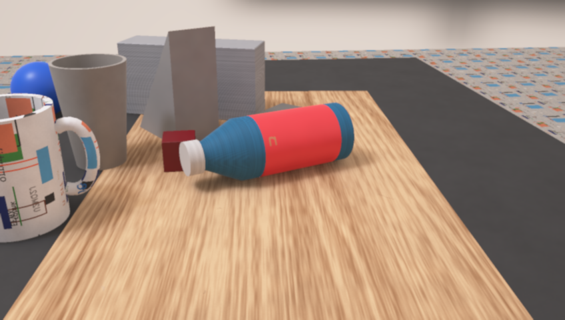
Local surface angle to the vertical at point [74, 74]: 6 deg
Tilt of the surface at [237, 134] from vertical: 46 deg
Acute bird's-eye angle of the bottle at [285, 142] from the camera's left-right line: 28 deg
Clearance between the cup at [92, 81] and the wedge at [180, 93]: 0.042 m
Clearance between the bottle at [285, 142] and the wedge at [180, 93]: 0.076 m
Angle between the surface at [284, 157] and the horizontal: 83 deg
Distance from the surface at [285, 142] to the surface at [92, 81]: 0.177 m
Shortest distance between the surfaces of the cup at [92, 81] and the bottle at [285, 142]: 0.073 m
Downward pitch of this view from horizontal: 23 deg
